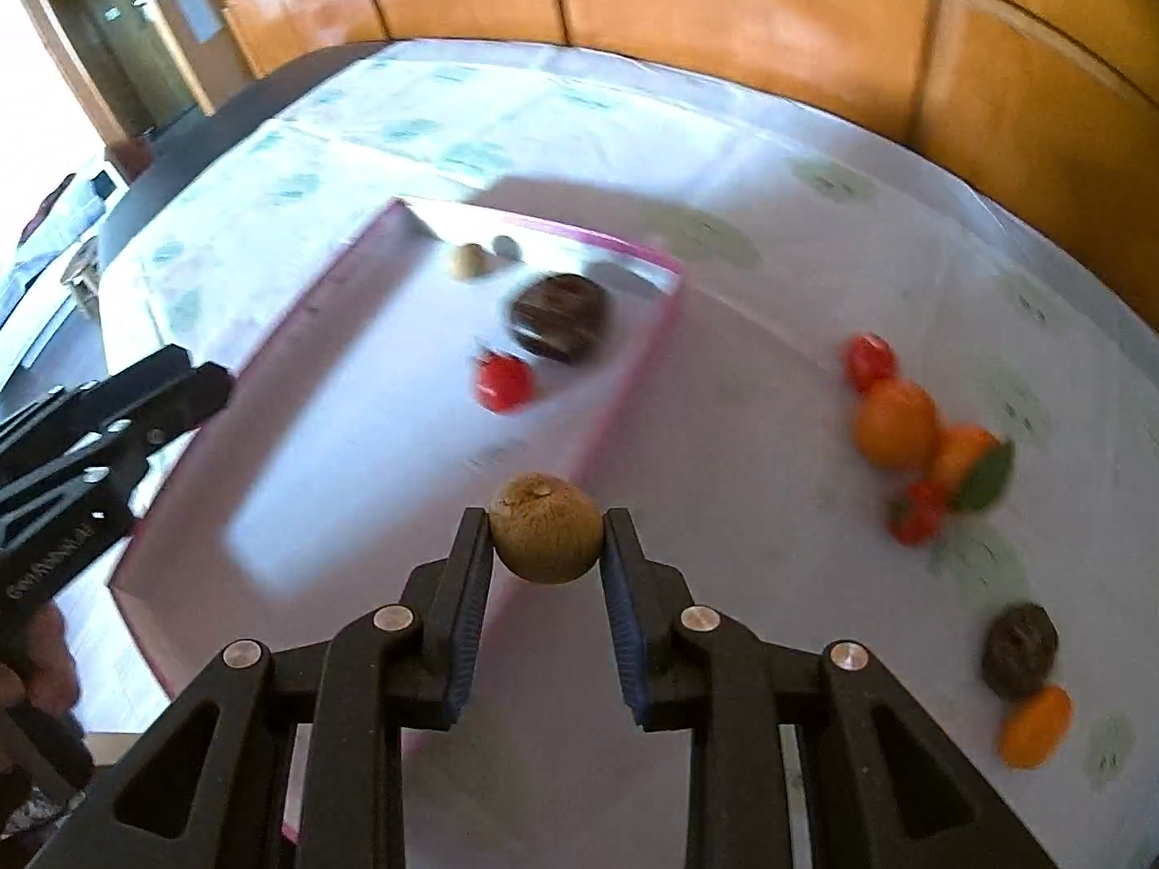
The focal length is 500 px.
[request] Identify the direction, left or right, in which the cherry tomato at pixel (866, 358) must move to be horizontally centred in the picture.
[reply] left
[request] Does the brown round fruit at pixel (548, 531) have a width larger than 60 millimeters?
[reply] no
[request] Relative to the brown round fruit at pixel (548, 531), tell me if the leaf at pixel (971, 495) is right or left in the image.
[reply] right
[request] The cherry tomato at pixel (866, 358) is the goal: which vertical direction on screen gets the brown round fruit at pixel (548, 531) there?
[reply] up
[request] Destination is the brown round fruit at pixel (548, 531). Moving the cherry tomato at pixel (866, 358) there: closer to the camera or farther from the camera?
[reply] closer
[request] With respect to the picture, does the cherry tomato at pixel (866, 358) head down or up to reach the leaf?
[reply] down
